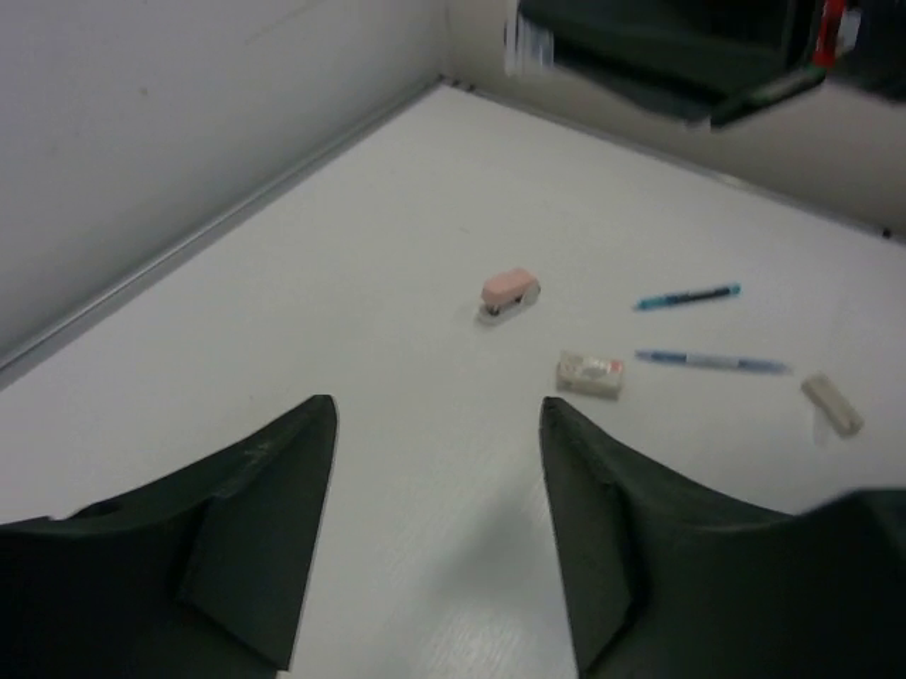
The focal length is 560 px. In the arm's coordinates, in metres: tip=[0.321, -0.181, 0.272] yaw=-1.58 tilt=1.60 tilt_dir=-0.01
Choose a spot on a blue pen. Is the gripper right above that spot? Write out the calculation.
Blue pen: pixel (658, 357)
Where the gripper would land: (443, 649)
Gap right in the picture ~ 0.195 m
Gap up in the picture ~ 0.243 m
Picture right, in the arm's axes = (cos(yaw), sin(yaw)) = (cos(-1.58), sin(-1.58)) = (-0.009, -1.000)
Picture up, in the arm's axes = (-sin(yaw), cos(yaw)) = (1.000, -0.009)
Move = gap right * picture right + gap up * picture up = 0.195 * (-0.009, -1.000) + 0.243 * (1.000, -0.009) = (0.241, -0.197) m
Target = tip + move = (0.321, -0.181) + (0.241, -0.197) = (0.562, -0.378) m
Length of the move = sqrt(0.241**2 + (-0.197)**2) = 0.311 m
Lined up (within 0.02 m)? 0.311 >= 0.02, so no
